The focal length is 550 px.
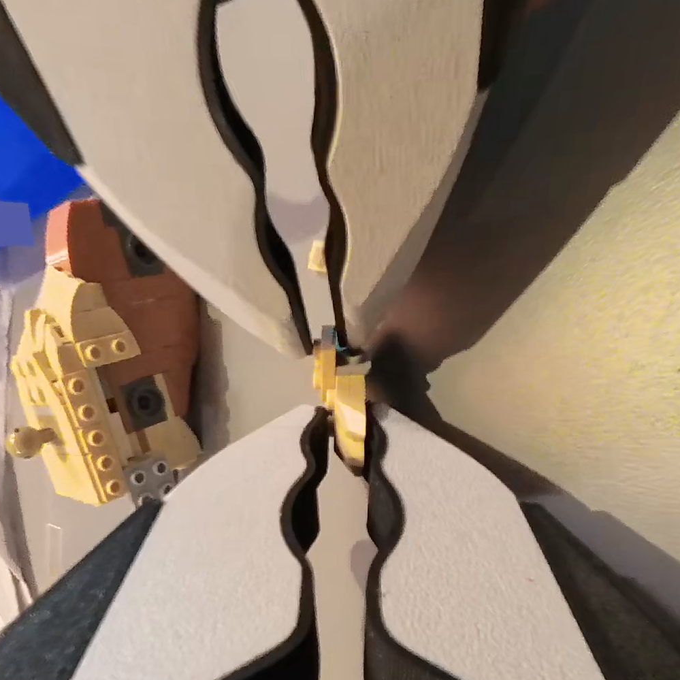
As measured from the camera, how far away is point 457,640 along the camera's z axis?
0.208 feet

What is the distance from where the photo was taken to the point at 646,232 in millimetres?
110

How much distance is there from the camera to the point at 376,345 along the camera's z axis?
0.494ft

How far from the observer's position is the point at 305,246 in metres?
0.174

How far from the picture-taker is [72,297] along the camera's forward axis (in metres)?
0.167

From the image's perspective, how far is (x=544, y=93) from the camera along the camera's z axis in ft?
0.423

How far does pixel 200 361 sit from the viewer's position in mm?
206

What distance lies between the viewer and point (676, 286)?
105 mm

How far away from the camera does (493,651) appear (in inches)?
2.43
